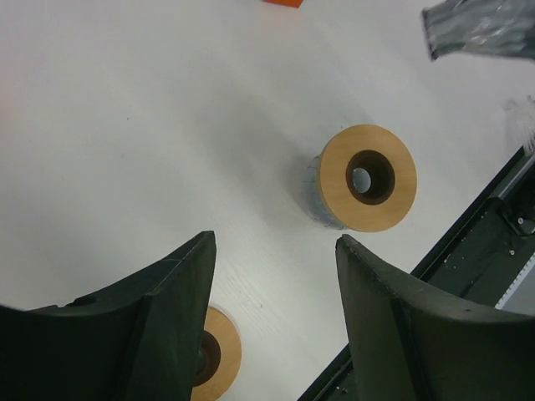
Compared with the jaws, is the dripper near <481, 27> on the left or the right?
Right.

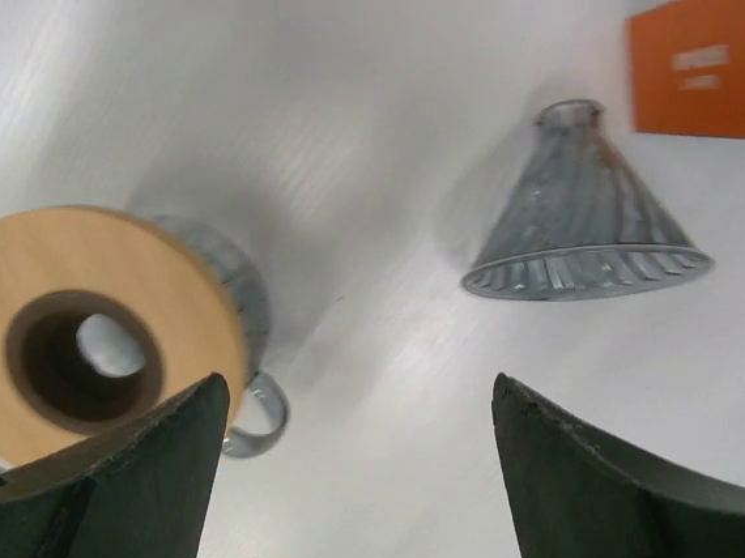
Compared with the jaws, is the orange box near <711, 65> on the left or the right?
Right.

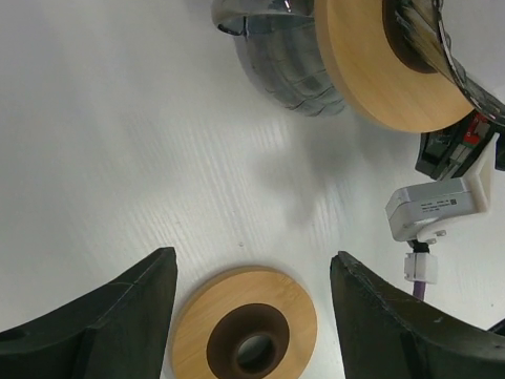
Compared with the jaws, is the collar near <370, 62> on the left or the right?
Right.

